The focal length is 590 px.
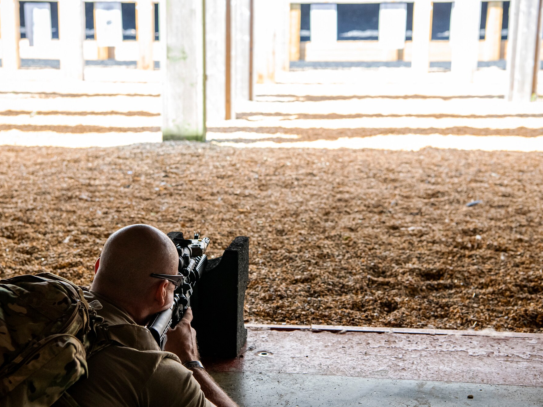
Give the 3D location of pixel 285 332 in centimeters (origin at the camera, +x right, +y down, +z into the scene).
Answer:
(6, 57, 262)

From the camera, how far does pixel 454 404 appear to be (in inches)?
77.7

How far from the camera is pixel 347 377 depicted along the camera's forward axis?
2161mm

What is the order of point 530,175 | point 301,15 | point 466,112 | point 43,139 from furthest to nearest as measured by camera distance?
point 301,15, point 466,112, point 43,139, point 530,175

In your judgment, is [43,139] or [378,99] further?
[378,99]

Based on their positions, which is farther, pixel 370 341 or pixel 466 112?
pixel 466 112

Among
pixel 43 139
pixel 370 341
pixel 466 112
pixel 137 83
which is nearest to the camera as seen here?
pixel 370 341

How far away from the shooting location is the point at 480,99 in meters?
13.6

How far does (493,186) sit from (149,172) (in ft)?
10.7

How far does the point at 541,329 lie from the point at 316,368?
1.22 meters

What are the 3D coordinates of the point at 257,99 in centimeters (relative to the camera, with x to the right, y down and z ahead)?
(-33, -235, 1345)

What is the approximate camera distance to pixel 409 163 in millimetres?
6455

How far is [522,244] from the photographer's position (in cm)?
392

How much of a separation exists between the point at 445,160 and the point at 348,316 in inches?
164

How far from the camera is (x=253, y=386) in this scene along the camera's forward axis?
2.10 metres

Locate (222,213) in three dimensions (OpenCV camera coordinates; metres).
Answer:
(-0.38, 0.08, 4.56)

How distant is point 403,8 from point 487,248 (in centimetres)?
2363

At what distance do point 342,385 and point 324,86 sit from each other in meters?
15.8

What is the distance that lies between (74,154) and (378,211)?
3.62 m

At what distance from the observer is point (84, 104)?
11.7 m

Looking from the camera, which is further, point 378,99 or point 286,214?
point 378,99

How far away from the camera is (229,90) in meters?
9.82

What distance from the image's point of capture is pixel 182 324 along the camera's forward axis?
1.69 meters
